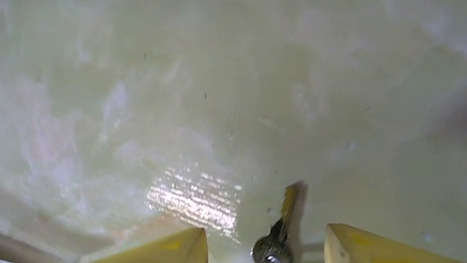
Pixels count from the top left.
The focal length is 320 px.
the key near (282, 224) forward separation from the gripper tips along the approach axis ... 2.0 cm.
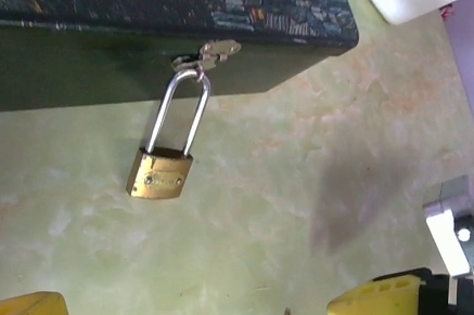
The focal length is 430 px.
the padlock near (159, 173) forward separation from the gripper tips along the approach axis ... 11.9 cm.
